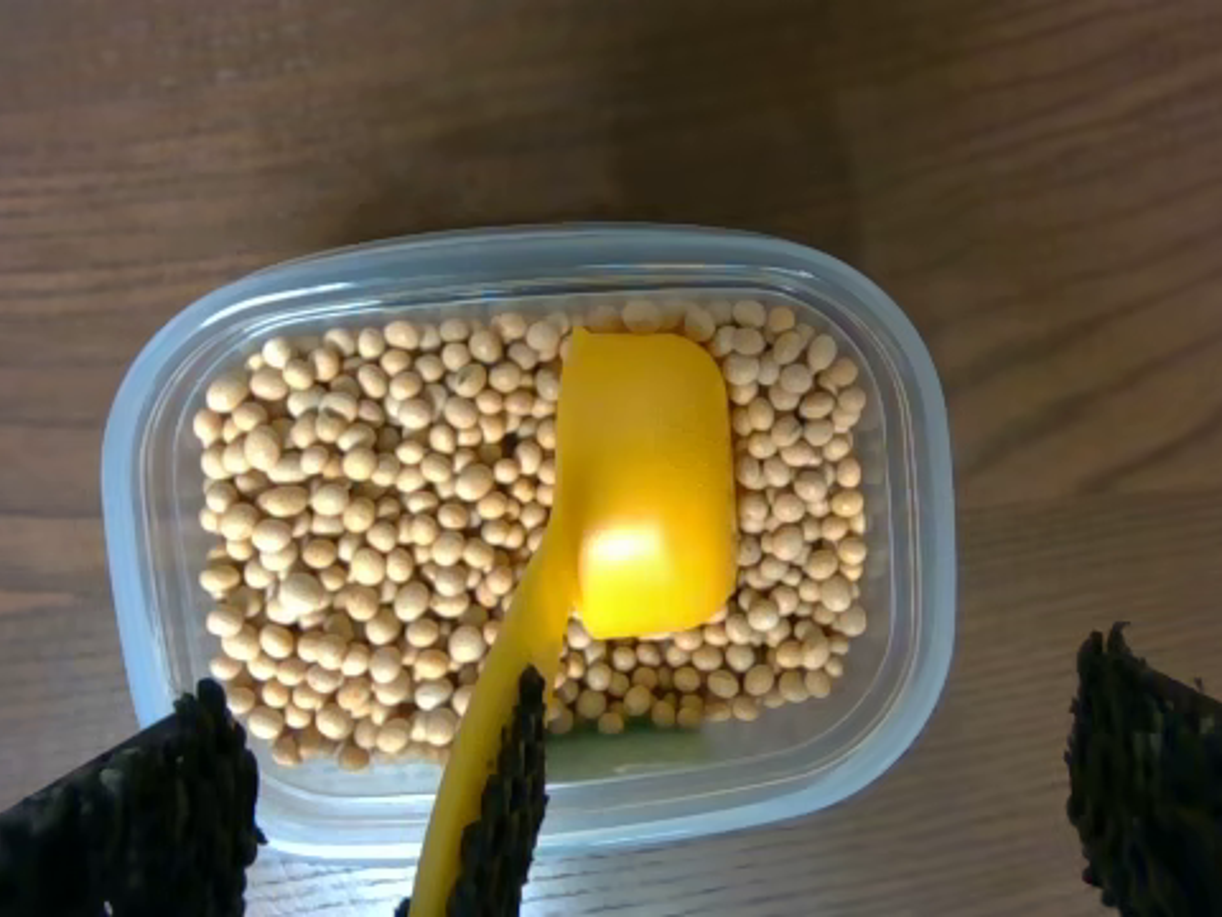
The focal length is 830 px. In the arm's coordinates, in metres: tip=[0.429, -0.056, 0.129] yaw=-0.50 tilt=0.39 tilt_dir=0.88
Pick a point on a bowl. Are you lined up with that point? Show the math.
Bowl: at (647, 785)
Going straight down, the gripper lands at: (613, 622)
Error right in the image ≈ 0.008 m
Error up in the image ≈ -0.037 m
Image right, in the arm's axes = (cos(yaw), sin(yaw)) = (cos(-0.50), sin(-0.50)) = (0.878, -0.479)
Image up, in the arm's axes = (-sin(yaw), cos(yaw)) = (0.479, 0.878)
Move = error right * image right + error up * image up = 0.008 * (0.878, -0.479) + (-0.037) * (0.479, 0.878) = (-0.011, -0.036) m
Goal = tip + move = (0.429, -0.056) + (-0.011, -0.036) = (0.418, -0.092) m
Length of the move = sqrt((-0.011)^2 + (-0.036)^2) = 0.038 m
Lined up (within 0.02 m)? 0.038 >= 0.02, so no
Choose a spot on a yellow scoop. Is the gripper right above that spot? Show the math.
Yellow scoop: at (635, 556)
Going straight down, the gripper lands at: (613, 622)
Error right in the image ≈ 0.004 m
Error up in the image ≈ 0.012 m
Image right, in the arm's axes = (cos(yaw), sin(yaw)) = (cos(-0.50), sin(-0.50)) = (0.878, -0.479)
Image up, in the arm's axes = (-sin(yaw), cos(yaw)) = (0.479, 0.878)
Move = error right * image right + error up * image up = 0.004 * (0.878, -0.479) + 0.012 * (0.479, 0.878) = (0.009, 0.009) m
Goal = tip + move = (0.429, -0.056) + (0.009, 0.009) = (0.438, -0.047) m
Length of the move = sqrt(0.009^2 + 0.009^2) = 0.013 m
Lined up (within 0.02 m)? 0.013 < 0.02, so yes
